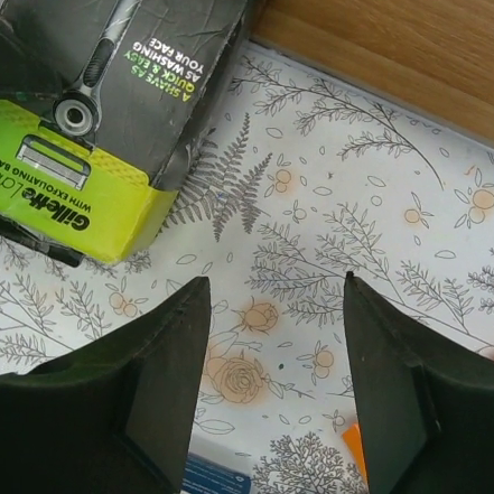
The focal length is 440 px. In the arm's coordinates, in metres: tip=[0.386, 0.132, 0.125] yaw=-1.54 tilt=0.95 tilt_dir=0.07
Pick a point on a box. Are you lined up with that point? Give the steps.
Box: pixel (82, 171)
Where the gripper would land if it went straight down: (289, 276)
Gap right in the image ≈ -0.092 m
Gap up in the image ≈ 0.048 m
Image right, in the arm's axes = (cos(yaw), sin(yaw)) = (cos(-1.54), sin(-1.54)) = (0.031, -1.000)
Image up, in the arm's axes = (-sin(yaw), cos(yaw)) = (1.000, 0.031)
Move = gap right × image right + gap up × image up = -0.092 × (0.031, -1.000) + 0.048 × (1.000, 0.031) = (0.045, 0.093) m
Goal = tip + move = (0.386, 0.132) + (0.045, 0.093) = (0.431, 0.225) m
Length of the move = √(0.045² + 0.093²) = 0.103 m
Lined up (within 0.02 m)? 0.103 ≥ 0.02, so no
